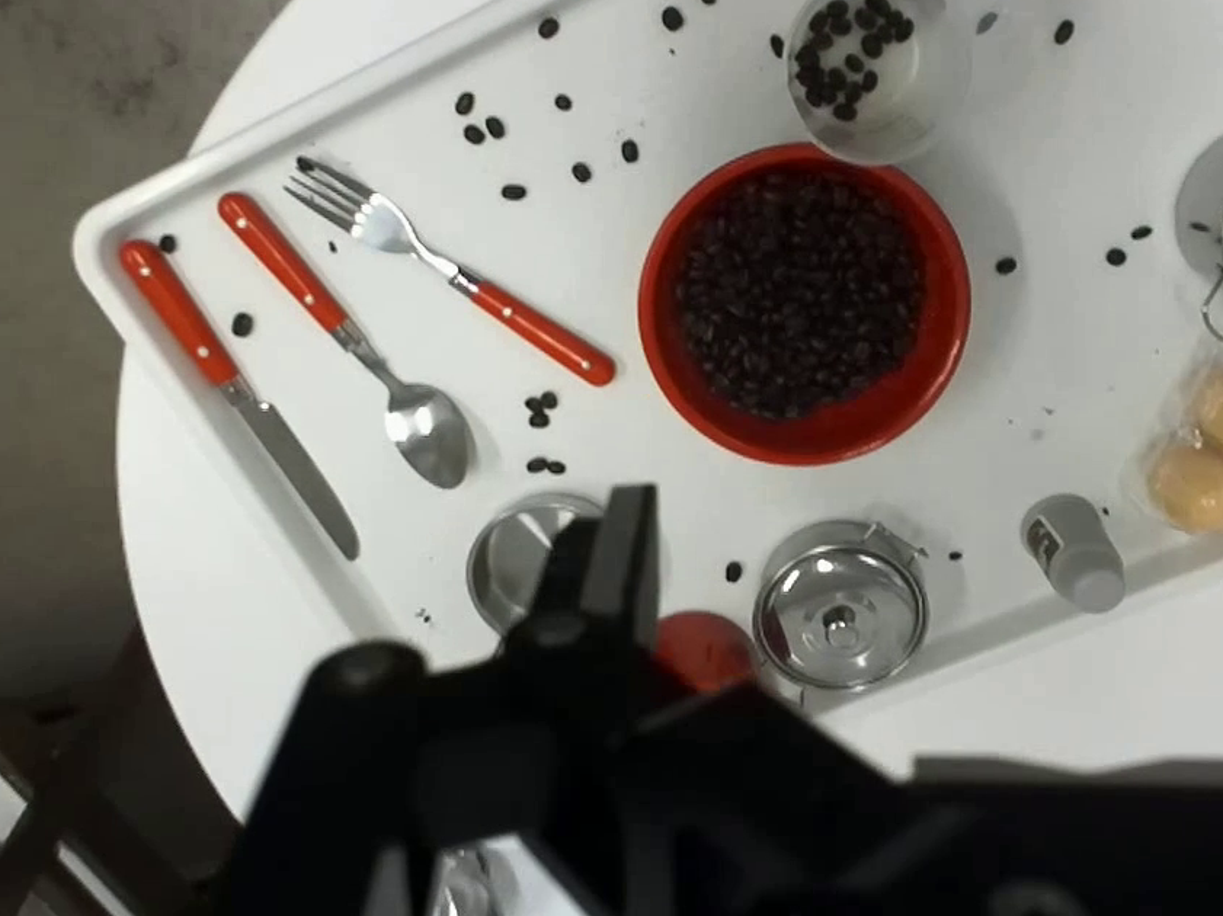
Input: How wide should I open the fingers to get around the orange bowl?
Output: Around 159 millimetres
Input: Compute the depth of the rimmed white tray in camera coordinates.
Output: Around 580 millimetres
